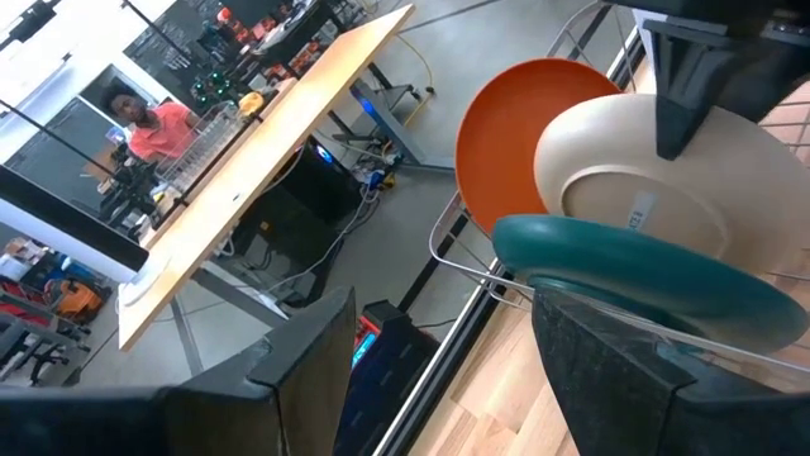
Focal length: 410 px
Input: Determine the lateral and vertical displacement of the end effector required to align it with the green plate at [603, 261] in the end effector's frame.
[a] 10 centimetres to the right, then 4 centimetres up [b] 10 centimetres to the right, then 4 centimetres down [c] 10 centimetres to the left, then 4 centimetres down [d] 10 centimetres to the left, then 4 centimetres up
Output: [b] 10 centimetres to the right, then 4 centimetres down
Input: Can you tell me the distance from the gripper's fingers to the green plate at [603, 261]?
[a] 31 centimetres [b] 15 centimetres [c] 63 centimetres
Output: [b] 15 centimetres
